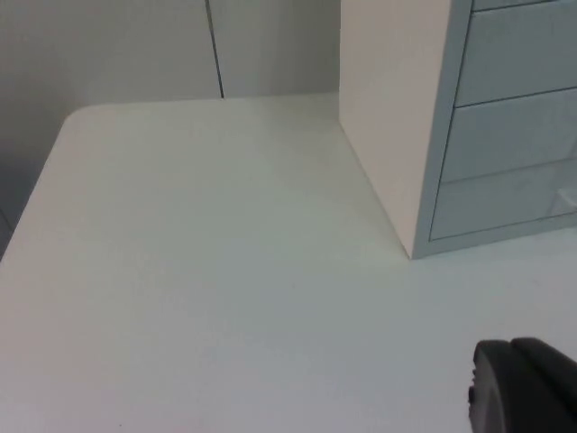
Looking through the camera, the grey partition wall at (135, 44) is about 74.2 cm away.
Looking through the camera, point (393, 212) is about 57.3 cm away.
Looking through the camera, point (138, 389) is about 45.8 cm away.
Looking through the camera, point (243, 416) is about 43.7 cm away.
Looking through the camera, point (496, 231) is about 54.9 cm away.
